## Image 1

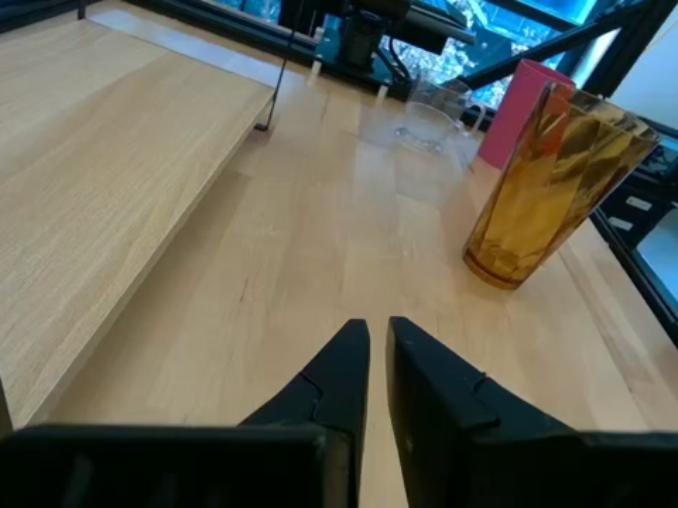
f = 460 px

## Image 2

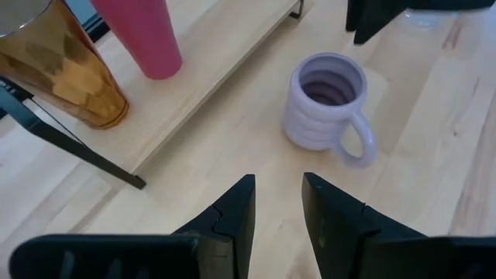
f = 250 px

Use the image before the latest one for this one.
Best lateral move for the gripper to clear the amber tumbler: left.
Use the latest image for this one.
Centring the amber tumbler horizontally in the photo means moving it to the right.
